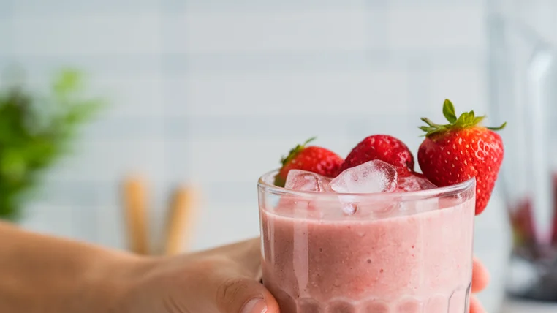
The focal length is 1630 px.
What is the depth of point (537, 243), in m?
1.016
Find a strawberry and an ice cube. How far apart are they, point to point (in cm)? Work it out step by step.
Strawberry: pixel (461, 153), depth ≈ 68.0 cm
Ice cube: pixel (365, 178), depth ≈ 68.0 cm
Difference across the image ≈ 4.1 cm
Depth difference = 68.0 − 68.0 = 0.0 cm
Distance = √(difference across the image² + depth difference²) = √(4.1² + 0.0²) = 4.1 cm
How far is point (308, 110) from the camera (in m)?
1.320
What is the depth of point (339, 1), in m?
1.291
